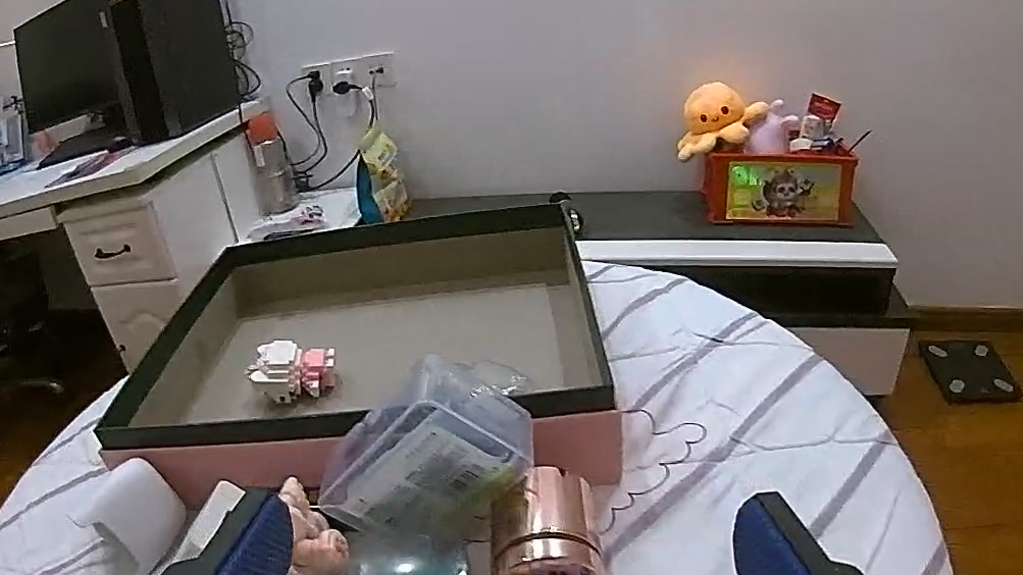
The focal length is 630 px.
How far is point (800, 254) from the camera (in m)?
1.135
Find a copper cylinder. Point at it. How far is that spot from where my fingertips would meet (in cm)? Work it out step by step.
Where the fingertips would meet: pixel (514, 507), depth ≈ 12.9 cm
Copper cylinder: pixel (547, 547), depth ≈ 23.2 cm
Ahead = object depth − fingertip depth = 23.2 − 12.9 = 10.3 cm
Right of the fingertips ≈ 1.4 cm
Down from the fingertips ≈ 4.6 cm
Total distance = √(ahead² + right² + down²) = √(10.3² + 1.4² + 4.6²) = 11.4 cm
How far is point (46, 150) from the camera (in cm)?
164.9
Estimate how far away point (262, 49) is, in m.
1.439
